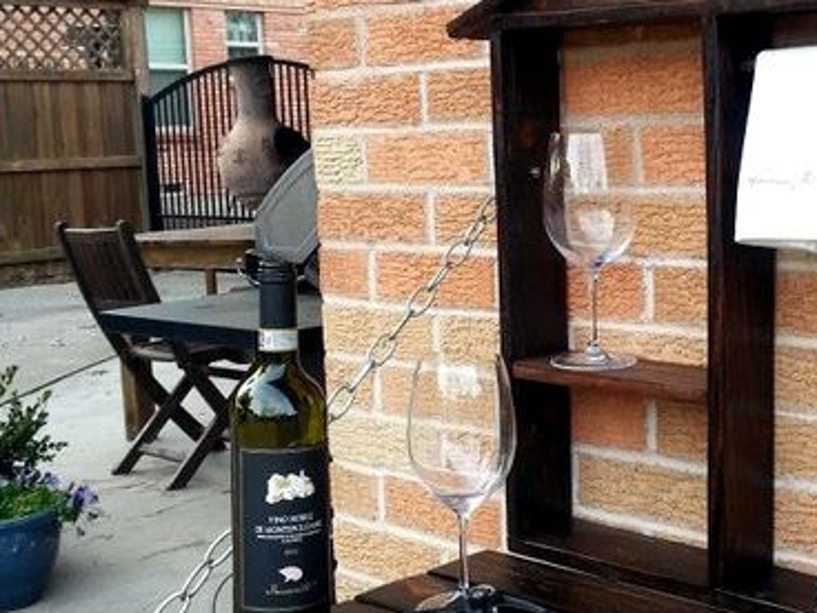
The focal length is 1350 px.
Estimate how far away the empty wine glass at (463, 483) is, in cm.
135.9
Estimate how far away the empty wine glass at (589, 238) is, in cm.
158.5
